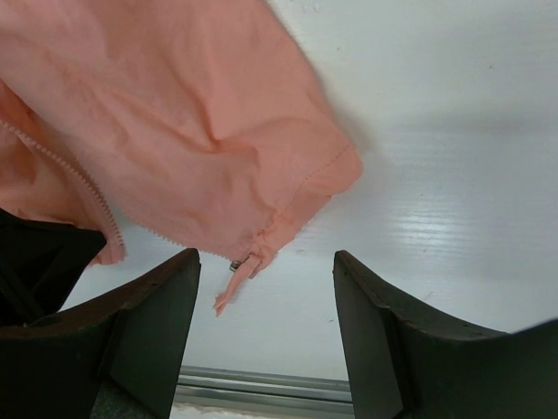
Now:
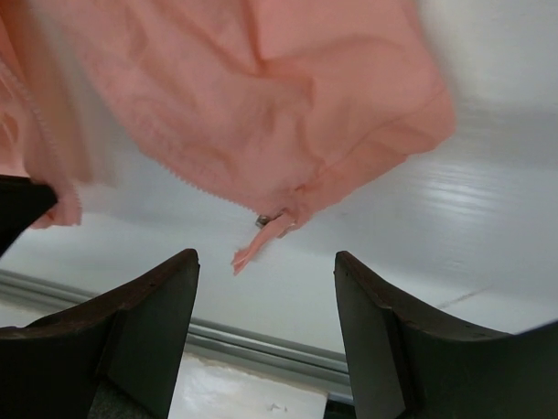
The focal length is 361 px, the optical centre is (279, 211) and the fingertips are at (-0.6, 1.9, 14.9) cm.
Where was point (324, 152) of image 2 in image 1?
[274, 202]
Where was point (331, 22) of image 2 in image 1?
[260, 110]
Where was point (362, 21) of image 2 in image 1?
[281, 107]
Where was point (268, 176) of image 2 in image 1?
[233, 226]
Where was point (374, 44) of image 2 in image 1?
[292, 121]
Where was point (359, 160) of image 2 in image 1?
[299, 205]
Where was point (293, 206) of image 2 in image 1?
[257, 249]
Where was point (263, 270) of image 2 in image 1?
[241, 311]
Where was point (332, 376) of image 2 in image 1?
[320, 405]
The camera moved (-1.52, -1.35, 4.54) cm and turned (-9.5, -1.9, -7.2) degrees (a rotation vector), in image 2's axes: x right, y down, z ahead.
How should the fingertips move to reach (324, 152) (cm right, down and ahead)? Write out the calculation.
Same point in image 1: (274, 202)
Lens distortion: small
Corrected for the turn = (274, 202) rotated by (9.5, 1.9, 7.2) degrees = (291, 142)
Parallax in x = 291 - 324 = -33 px
Pixels from centre = 291 - 279 = 12 px
Depth = (focal length × move right - pixels from centre × move ahead) / parallax = (361 × (-1.52) - 12 × 4.54) / (-33) = (-548.72 - 54.48) / (-33) = -603.2 / (-33) = 18.3 cm
Right of the camera = (x - centre x) × depth / focal length = (324 - 279) × 18.3 / 361 = 2.3 cm
Down from the camera = (y - centre y) × depth / focal length = (152 - 211) × 18.3 / 361 = -3.0 cm
From the fingertips = (right, down, depth) - fingertips = (2.3, -3.0, 18.3) - (-0.6, 1.9, 14.9) = (2.9, -4.9, 3.4) cm
Between the fingers? no
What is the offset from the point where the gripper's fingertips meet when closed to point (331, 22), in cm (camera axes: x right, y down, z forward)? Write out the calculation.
Same point in image 1: (260, 110)
Lens distortion: small
Corrected for the turn = (260, 110) rotated by (9.5, 1.9, 7.2) degrees = (289, 41)
Parallax in x = 289 - 331 = -42 px
Pixels from centre = 289 - 279 = 10 px
Depth = (focal length × move right - pixels from centre × move ahead) / parallax = (361 × (-1.52) - 10 × 4.54) / (-42) = (-548.72 - 45.4) / (-42) = -594.12 / (-42) = 14.1 cm
Right of the camera = (x - centre x) × depth / focal length = (331 - 279) × 14.1 / 361 = 2.0 cm
Down from the camera = (y - centre y) × depth / focal length = (22 - 211) × 14.1 / 361 = -7.4 cm
From the fingertips = (right, down, depth) - fingertips = (2.0, -7.4, 14.1) - (-0.6, 1.9, 14.9) = (2.6, -9.3, -0.8) cm
Between the fingers? no
